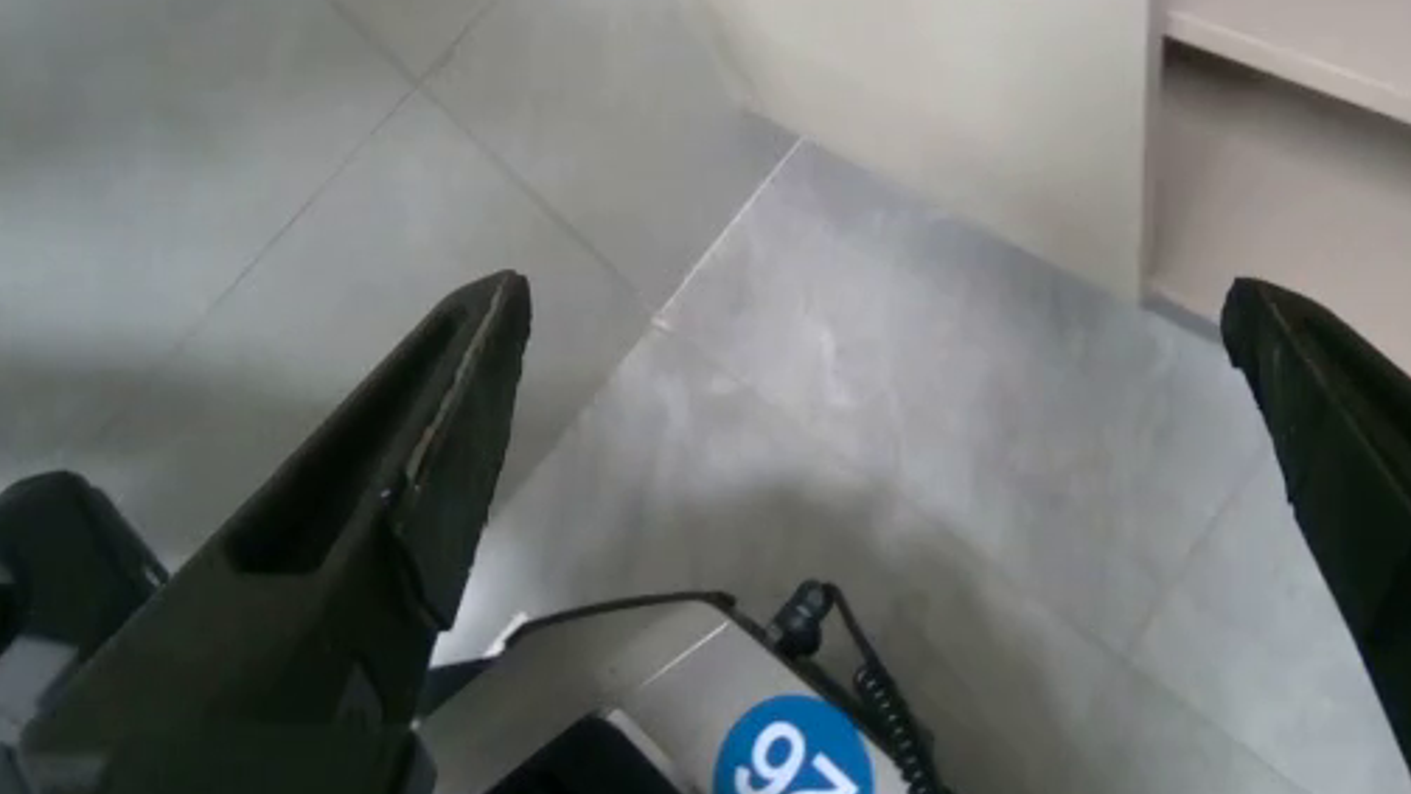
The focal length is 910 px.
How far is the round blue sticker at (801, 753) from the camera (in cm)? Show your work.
Real size ≈ 9.0 cm
Edges: (719, 753), (868, 753)
Apparent size = 868 − 719 = 149 px
Distance from the camera = focal length × real size ÷ apparent size = 910 × 9.0 ÷ 149 = 55.0 cm
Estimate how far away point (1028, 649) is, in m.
0.762
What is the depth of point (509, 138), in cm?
71.6
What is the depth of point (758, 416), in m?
0.919
